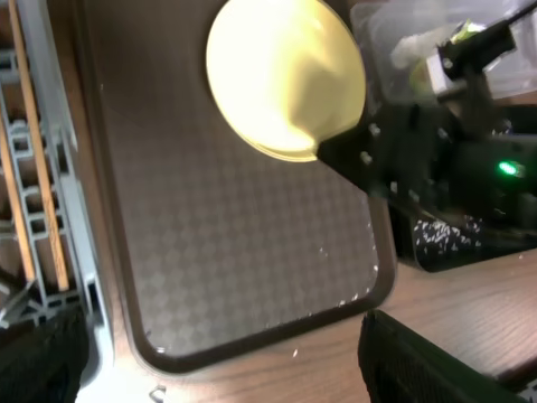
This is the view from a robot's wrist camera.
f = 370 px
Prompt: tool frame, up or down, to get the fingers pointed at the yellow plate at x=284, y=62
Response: up

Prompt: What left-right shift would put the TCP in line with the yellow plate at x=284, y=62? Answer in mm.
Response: 71 to the right

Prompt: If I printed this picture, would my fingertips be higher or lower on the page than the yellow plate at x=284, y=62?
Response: lower

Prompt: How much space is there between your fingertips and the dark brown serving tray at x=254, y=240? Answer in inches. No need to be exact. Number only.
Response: 11

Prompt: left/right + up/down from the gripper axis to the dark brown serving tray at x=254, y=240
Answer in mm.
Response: 36 to the right / 123 down

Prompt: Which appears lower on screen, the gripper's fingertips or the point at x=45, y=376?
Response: the point at x=45, y=376

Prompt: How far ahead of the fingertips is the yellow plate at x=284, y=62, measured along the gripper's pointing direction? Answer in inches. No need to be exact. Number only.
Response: 14

